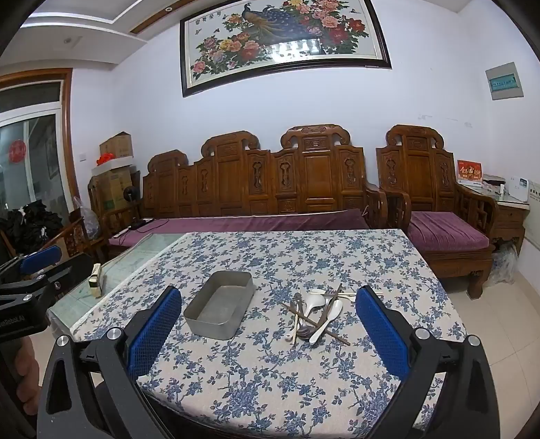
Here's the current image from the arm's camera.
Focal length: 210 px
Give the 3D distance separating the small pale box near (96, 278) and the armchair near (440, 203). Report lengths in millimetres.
around 2082 mm
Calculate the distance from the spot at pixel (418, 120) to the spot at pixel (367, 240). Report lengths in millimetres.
around 1236 mm
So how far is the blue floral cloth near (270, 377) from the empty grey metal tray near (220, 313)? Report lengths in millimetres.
around 227 mm
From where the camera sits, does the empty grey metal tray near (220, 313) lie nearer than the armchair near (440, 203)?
yes
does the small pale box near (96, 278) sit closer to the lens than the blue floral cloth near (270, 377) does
no
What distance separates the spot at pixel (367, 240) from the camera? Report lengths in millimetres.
around 788 mm
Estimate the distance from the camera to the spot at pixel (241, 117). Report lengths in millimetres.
around 1613 mm
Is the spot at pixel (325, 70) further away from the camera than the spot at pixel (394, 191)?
yes
